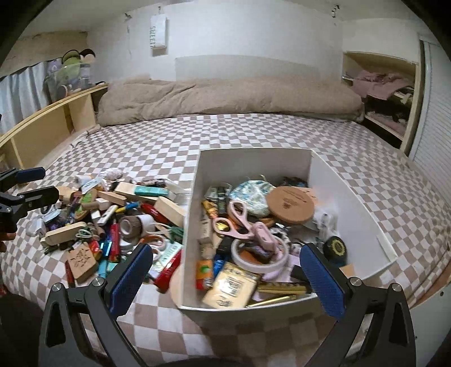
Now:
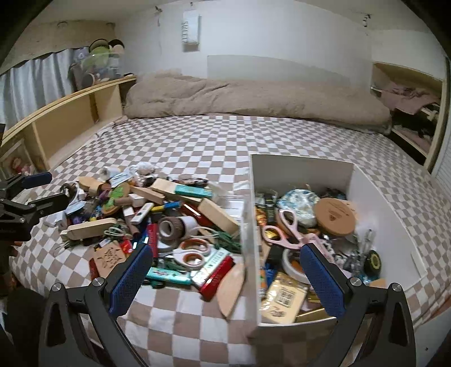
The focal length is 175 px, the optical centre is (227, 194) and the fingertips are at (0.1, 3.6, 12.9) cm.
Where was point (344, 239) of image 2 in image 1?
[302, 227]
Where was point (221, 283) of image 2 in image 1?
[174, 275]
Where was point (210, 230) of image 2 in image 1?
[165, 226]
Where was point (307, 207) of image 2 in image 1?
[260, 197]
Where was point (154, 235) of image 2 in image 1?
[116, 233]
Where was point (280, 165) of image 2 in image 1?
[232, 158]
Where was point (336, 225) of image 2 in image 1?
[291, 213]
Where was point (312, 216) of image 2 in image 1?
[265, 205]
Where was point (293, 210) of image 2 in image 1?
[244, 201]
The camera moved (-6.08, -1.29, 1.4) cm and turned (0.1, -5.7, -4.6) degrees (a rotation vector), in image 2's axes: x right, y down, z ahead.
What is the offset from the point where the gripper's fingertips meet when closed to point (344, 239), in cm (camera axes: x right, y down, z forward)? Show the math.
Match in image 1: (302, 227)
Lens distortion: too large to triangulate
Estimated depth ≈ 27.1 cm
Right of the camera ≈ 22.4 cm
Down from the camera ≈ 8.6 cm
Offset = (right, down, depth) - fingertips = (22.4, 8.6, 27.1) - (0.1, 3.6, 12.9) = (22.3, 5.0, 14.2) cm
Between the fingers? no
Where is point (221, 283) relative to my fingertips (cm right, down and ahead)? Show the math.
Match in image 1: (174, 275)
Lens distortion: too large to triangulate
Estimated depth ≈ 23.8 cm
Right of the camera ≈ -0.9 cm
Down from the camera ≈ 13.4 cm
Offset = (right, down, depth) - fingertips = (-0.9, 13.4, 23.8) - (0.1, 3.6, 12.9) = (-1.0, 9.8, 10.9) cm
Between the fingers? no
